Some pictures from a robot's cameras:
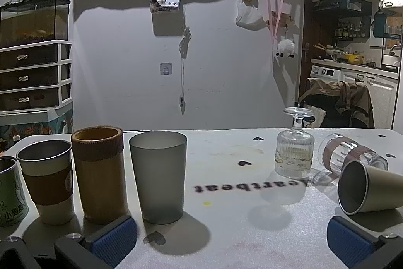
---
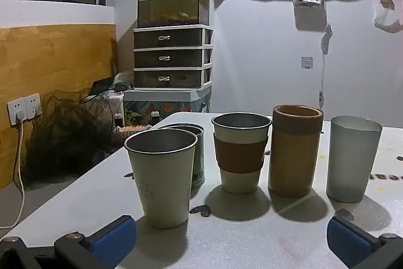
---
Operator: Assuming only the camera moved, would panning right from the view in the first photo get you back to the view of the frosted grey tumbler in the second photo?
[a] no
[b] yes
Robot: a
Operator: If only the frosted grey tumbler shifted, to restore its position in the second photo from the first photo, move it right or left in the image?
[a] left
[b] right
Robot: b
